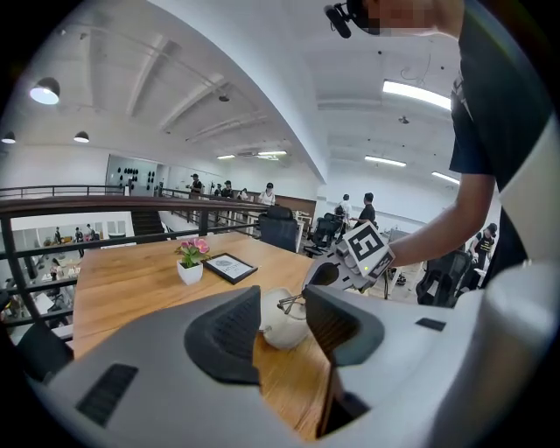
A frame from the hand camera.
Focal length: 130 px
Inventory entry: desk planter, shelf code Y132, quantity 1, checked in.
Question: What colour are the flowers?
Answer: Pink

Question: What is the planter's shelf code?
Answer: Y132

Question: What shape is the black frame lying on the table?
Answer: Rectangular

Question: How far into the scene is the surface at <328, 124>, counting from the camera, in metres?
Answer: 2.86

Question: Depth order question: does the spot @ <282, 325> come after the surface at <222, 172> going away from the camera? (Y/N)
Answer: N.

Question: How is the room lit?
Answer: The room is brightly lit by ceiling lights.

